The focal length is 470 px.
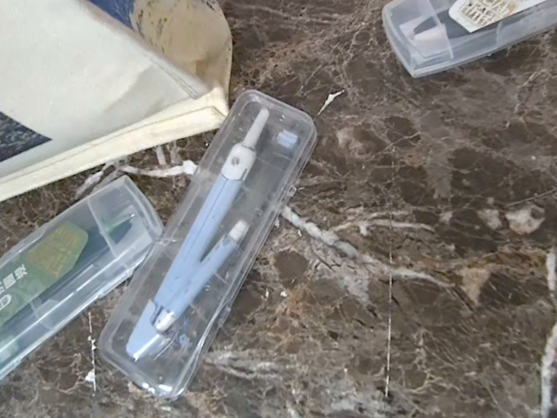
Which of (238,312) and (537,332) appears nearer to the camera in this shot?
(537,332)

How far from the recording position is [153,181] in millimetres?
258

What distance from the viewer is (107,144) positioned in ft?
0.79

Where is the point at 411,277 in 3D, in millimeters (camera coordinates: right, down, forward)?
(62, 29, 216)

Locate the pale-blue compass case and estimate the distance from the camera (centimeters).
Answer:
(206, 243), 23.0 centimeters

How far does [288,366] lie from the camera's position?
219 mm

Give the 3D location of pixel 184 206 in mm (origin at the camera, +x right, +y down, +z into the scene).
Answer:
(-46, -2, 237)

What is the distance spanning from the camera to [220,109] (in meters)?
0.25

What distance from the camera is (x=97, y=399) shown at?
235mm

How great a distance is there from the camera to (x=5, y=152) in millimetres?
220

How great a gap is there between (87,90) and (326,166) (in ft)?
0.38

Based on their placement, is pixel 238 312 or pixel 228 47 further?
pixel 228 47

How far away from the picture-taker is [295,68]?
0.26 metres

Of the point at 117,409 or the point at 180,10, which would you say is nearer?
the point at 180,10

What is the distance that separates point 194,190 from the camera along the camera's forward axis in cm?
23.8

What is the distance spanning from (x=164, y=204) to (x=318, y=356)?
10.7cm

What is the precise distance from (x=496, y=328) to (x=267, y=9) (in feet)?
0.65

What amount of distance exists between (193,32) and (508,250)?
0.17 meters
